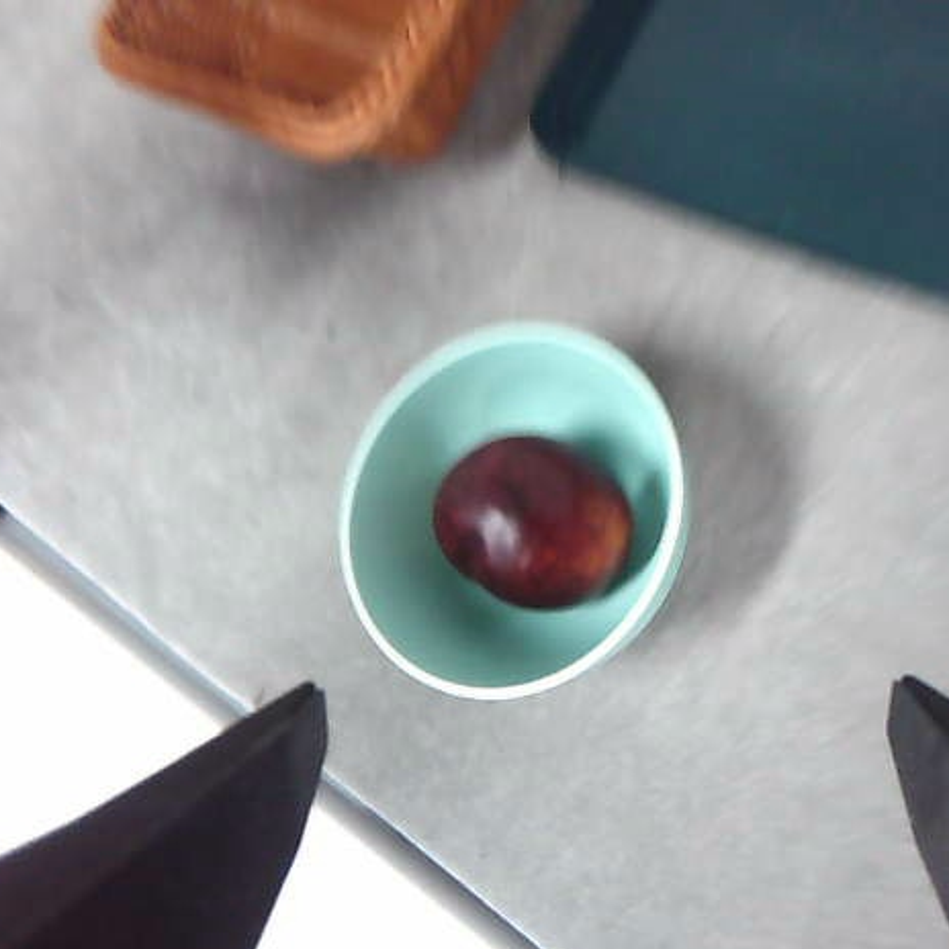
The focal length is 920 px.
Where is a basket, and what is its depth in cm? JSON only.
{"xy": [336, 80], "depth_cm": 43.1}
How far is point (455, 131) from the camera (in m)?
0.41
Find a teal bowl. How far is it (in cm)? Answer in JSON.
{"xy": [514, 379], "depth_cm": 33.2}
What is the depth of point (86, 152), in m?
0.50
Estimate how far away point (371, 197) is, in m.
0.42
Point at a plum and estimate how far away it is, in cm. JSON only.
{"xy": [532, 522], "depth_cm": 28.6}
